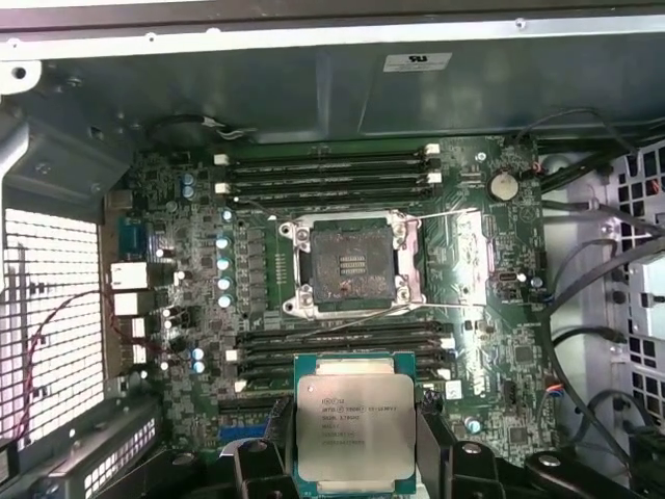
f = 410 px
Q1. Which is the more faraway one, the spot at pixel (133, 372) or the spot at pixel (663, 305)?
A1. The spot at pixel (133, 372)

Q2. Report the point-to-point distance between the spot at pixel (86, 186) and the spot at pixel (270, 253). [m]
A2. 0.123 metres

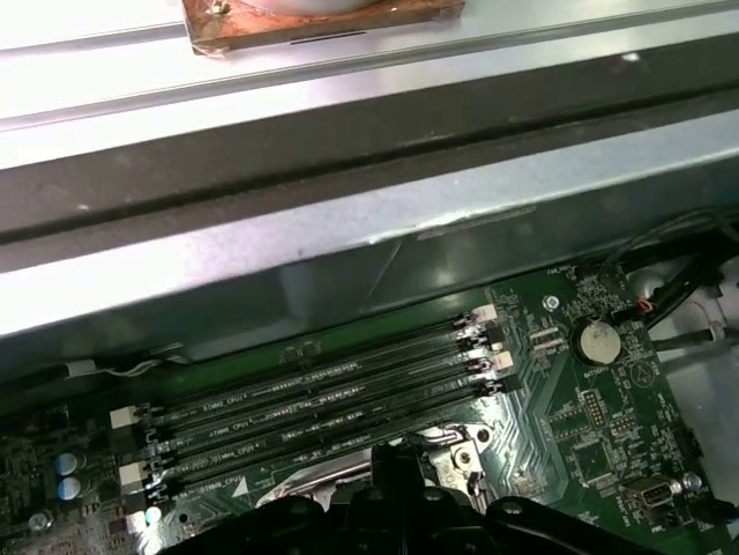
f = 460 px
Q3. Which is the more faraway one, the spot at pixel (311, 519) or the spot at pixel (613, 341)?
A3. The spot at pixel (613, 341)

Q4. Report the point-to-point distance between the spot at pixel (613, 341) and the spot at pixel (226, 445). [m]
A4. 0.179 metres

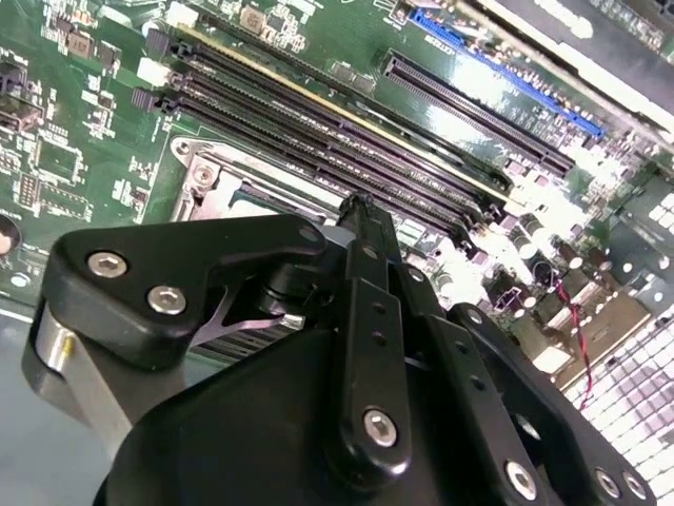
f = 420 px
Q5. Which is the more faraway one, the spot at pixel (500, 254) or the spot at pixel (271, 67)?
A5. The spot at pixel (500, 254)

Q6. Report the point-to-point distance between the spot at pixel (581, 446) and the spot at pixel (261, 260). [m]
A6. 0.080 metres

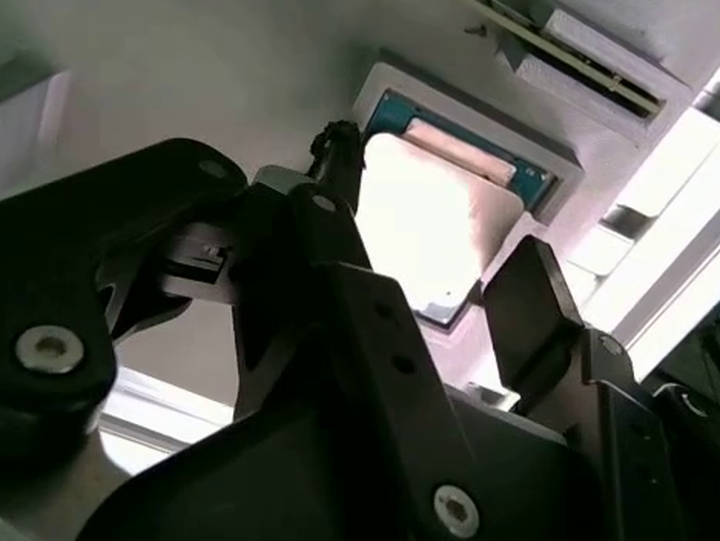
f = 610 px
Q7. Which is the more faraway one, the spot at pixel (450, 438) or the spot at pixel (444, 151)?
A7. The spot at pixel (444, 151)

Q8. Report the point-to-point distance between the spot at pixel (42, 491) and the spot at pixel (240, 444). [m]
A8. 0.020 metres

